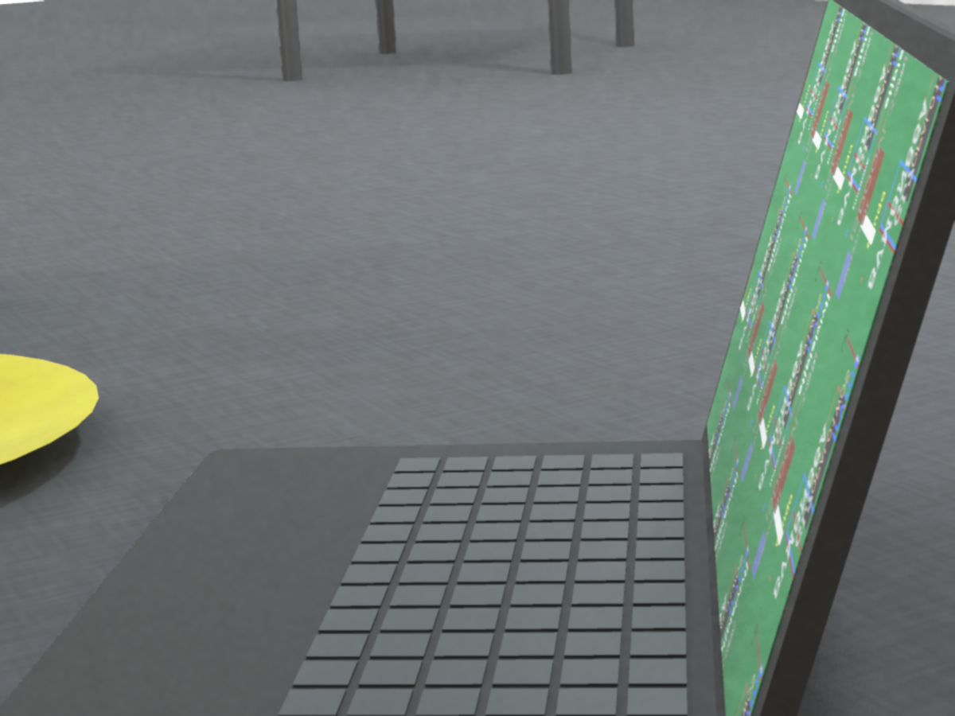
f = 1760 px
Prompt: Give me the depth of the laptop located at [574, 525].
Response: 61.3 cm.

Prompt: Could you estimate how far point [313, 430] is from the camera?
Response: 78.5 cm.

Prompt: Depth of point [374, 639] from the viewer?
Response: 52.9 cm.

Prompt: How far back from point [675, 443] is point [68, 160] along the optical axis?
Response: 102.3 cm.

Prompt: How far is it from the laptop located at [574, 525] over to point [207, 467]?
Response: 16.8 cm.

